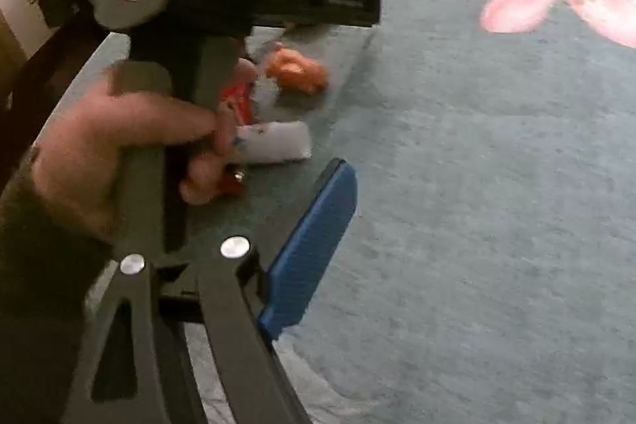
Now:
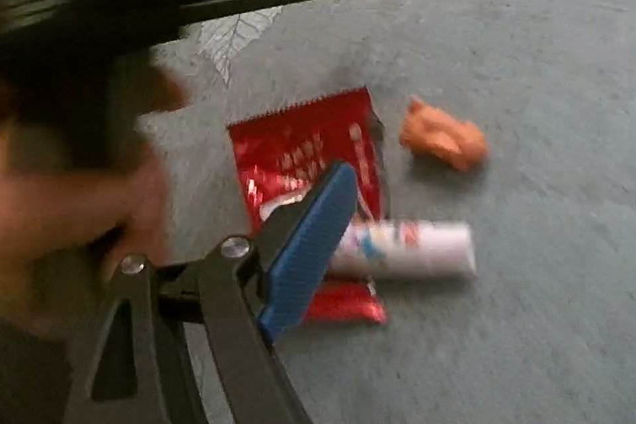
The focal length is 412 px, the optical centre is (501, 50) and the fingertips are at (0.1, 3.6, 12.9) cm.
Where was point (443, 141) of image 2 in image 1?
[293, 69]
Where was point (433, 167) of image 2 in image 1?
[292, 96]
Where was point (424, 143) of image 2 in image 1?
[280, 71]
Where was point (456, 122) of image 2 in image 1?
[304, 57]
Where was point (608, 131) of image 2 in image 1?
[423, 61]
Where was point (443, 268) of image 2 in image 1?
[284, 152]
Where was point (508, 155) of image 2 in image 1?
[345, 82]
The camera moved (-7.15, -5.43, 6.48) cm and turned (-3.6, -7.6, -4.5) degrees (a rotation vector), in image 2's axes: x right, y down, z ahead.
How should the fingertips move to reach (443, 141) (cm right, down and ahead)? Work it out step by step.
Match in image 1: (293, 69)
Lens distortion: large, but it mostly cancels out here
Without the rotation = (293, 69) rotated by (3.6, 7.6, 4.5) degrees = (358, 29)
Shift in y = 29 - 141 = -112 px
Pixels from centre = 29 - 50 = -21 px
Depth = (focal length × move down - pixels from centre × move ahead) / shift = (412 × (-5.43) - (-21) × 6.48) / (-112) = (-2237.16 - (-136.08)) / (-112) = -2101.08 / (-112) = 18.8 cm
Right of the camera ≈ -2.7 cm
Down from the camera ≈ 4.3 cm
From the fingertips = (right, down, depth) - fingertips = (-2.7, 4.3, 18.8) - (0.1, 3.6, 12.9) = (-2.8, 0.7, 5.9) cm
Between the fingers? no
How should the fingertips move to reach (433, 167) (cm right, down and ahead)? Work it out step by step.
Match in image 1: (292, 96)
Lens distortion: large, but it mostly cancels out here
Without the rotation = (292, 96) rotated by (3.6, 7.6, 4.5) degrees = (356, 55)
Shift in y = 55 - 167 = -112 px
Pixels from centre = 55 - 50 = 5 px
Depth = (focal length × move down - pixels from centre × move ahead) / shift = (412 × (-5.43) - 5 × 6.48) / (-112) = (-2237.16 - 32.4) / (-112) = -2269.56 / (-112) = 20.3 cm
Right of the camera ≈ -3.5 cm
Down from the camera ≈ 6.0 cm
From the fingertips = (right, down, depth) - fingertips = (-3.5, 6.0, 20.3) - (0.1, 3.6, 12.9) = (-3.6, 2.4, 7.4) cm
Between the fingers? no
